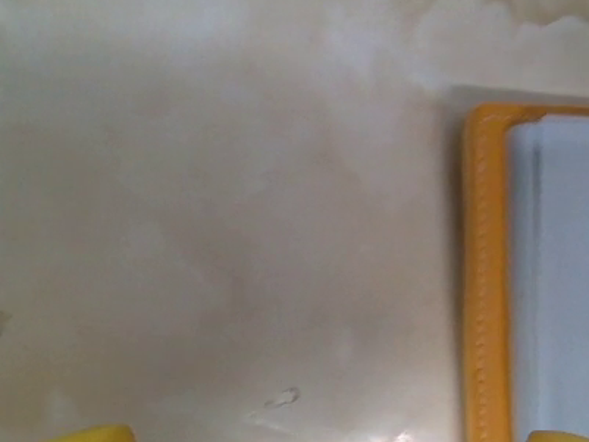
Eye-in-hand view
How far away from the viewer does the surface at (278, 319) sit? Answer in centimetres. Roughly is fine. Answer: I'd say 12 cm.
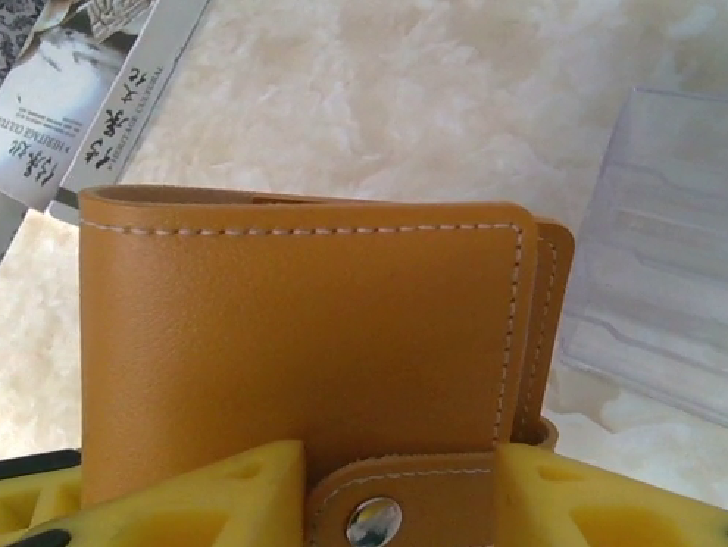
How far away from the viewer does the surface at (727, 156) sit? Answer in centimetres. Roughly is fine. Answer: I'd say 27 cm.
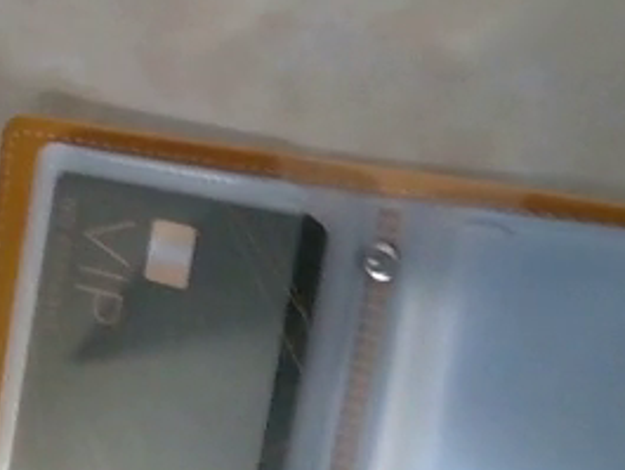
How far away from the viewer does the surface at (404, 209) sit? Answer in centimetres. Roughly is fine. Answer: I'd say 16 cm.
